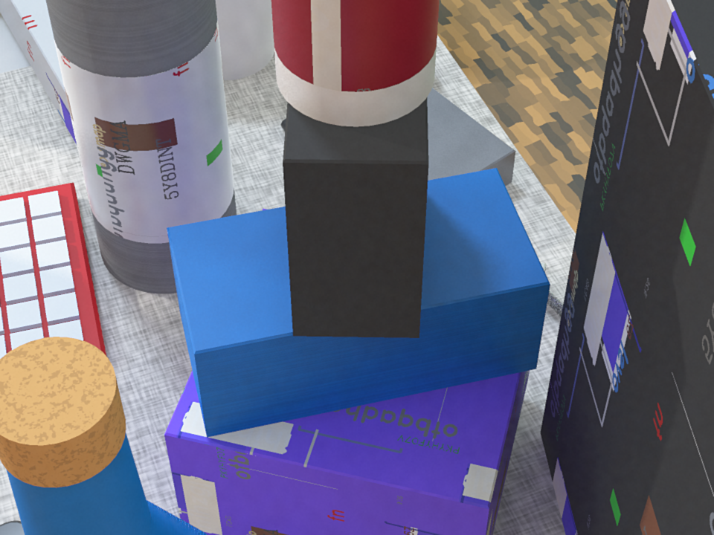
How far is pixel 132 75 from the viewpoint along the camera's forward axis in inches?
23.56

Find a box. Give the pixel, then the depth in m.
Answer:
(356, 224), 0.449 m

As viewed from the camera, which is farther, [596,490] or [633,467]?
[596,490]

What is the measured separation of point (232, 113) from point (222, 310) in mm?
322

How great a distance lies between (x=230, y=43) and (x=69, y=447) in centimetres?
53.5

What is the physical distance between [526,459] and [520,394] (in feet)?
0.176

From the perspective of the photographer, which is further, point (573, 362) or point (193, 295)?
point (573, 362)

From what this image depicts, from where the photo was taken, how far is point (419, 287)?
47.2cm

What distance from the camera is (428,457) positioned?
0.526 metres

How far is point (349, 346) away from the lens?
1.675 feet

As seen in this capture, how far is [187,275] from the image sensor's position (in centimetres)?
51.5

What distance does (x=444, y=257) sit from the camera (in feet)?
1.710

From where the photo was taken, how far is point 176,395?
66.8 centimetres

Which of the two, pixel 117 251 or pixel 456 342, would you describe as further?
pixel 117 251

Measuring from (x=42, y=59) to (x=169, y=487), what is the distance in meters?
0.291

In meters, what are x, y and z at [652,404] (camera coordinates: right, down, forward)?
(0.101, 0.047, 0.457)

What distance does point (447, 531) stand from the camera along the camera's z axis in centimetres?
53.2

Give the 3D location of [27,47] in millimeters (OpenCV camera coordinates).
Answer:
(-201, -135, 819)
